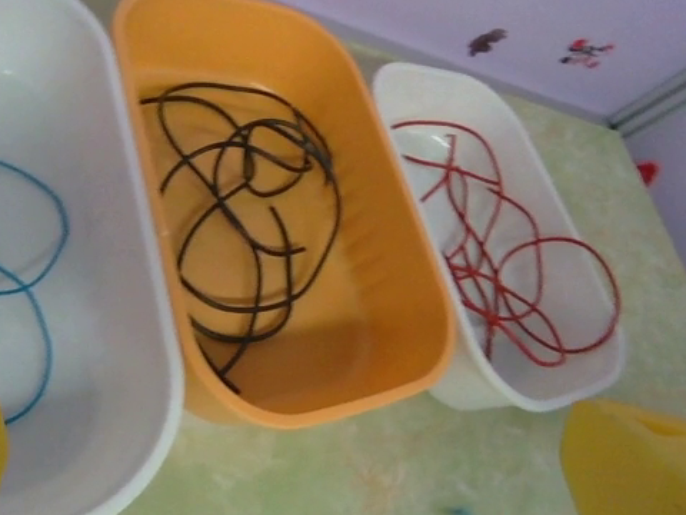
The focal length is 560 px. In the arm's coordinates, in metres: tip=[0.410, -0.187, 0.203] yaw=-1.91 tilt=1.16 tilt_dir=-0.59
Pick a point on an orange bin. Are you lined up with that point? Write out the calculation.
Orange bin: pixel (366, 339)
Spot straight below the gripper: (80, 489)
Offset right in the picture ≈ 0.160 m
Offset up in the picture ≈ 0.100 m
Picture right, in the arm's axes = (cos(yaw), sin(yaw)) = (cos(-1.91), sin(-1.91)) = (-0.333, -0.943)
Picture up, in the arm's axes = (-sin(yaw), cos(yaw)) = (0.943, -0.333)
Move = offset right · picture right + offset up · picture up = 0.160 · (-0.333, -0.943) + 0.100 · (0.943, -0.333) = (0.041, -0.184) m
Target = tip + move = (0.410, -0.187) + (0.041, -0.184) = (0.451, -0.371) m
Length of the move = √(0.041² + (-0.184)²) = 0.189 m
Lined up (within 0.02 m)? 0.189 ≥ 0.02, so no
